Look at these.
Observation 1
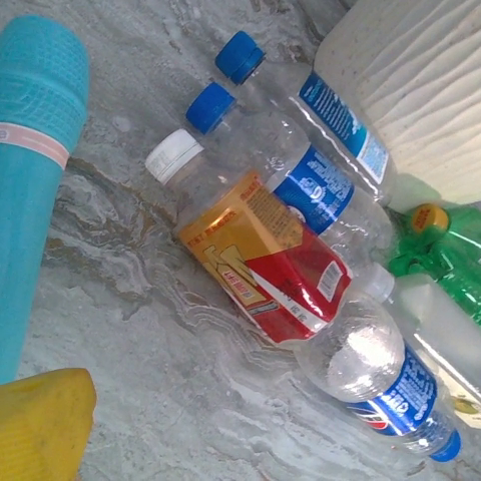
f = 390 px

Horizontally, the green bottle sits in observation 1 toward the right.
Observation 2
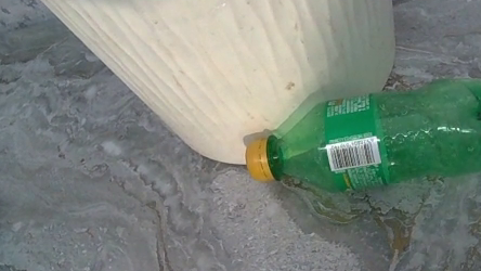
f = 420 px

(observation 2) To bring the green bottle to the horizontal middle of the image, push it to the left.
